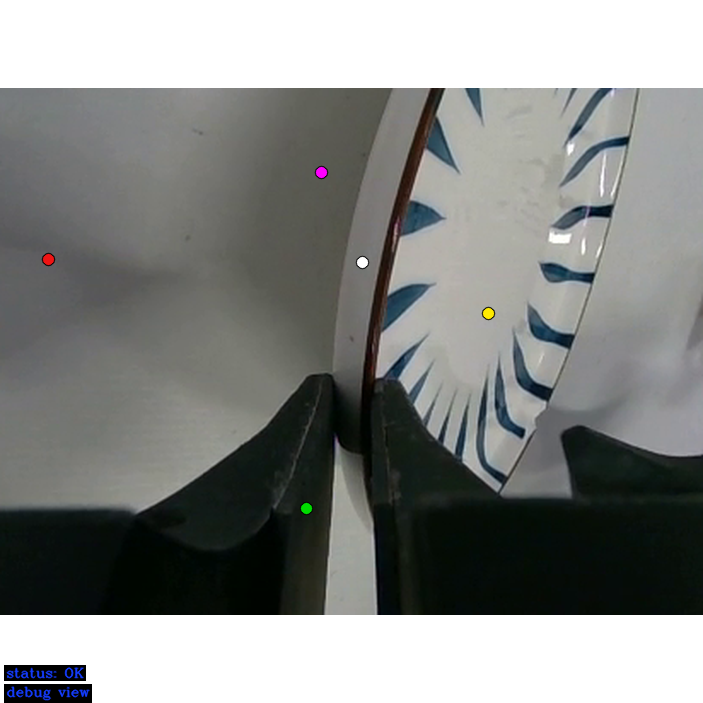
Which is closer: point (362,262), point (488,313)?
point (362,262)
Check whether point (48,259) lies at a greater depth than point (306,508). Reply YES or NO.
YES
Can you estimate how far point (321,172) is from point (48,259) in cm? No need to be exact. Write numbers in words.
seven centimetres
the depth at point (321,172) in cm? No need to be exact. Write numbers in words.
eighteen centimetres
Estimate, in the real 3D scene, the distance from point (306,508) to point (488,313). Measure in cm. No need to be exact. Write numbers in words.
seventeen centimetres
